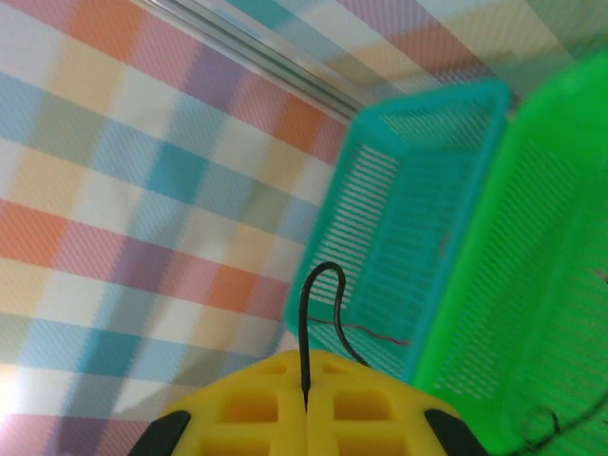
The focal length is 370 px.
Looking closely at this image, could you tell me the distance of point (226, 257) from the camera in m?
0.72

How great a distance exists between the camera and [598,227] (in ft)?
1.11

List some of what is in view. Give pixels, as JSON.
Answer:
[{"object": "black cable", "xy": [303, 304]}]

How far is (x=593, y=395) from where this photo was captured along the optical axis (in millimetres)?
306

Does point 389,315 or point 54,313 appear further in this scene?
point 54,313

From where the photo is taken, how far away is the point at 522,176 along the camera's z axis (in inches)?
13.49

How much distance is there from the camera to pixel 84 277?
625 millimetres

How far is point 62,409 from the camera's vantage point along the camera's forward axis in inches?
26.05

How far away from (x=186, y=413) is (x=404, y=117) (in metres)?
0.51

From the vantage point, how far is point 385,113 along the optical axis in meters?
0.52

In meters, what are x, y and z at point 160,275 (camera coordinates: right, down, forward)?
(-0.254, 0.085, 0.678)

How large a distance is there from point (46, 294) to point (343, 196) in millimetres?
510

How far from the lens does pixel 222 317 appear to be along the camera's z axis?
74.8 centimetres

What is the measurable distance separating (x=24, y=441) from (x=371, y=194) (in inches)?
28.91

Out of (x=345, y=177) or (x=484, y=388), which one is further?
(x=345, y=177)

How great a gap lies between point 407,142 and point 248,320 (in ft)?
1.53

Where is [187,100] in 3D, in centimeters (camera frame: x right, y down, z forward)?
(-18.9, -21.8, 62.8)

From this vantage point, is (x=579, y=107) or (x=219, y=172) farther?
(x=219, y=172)
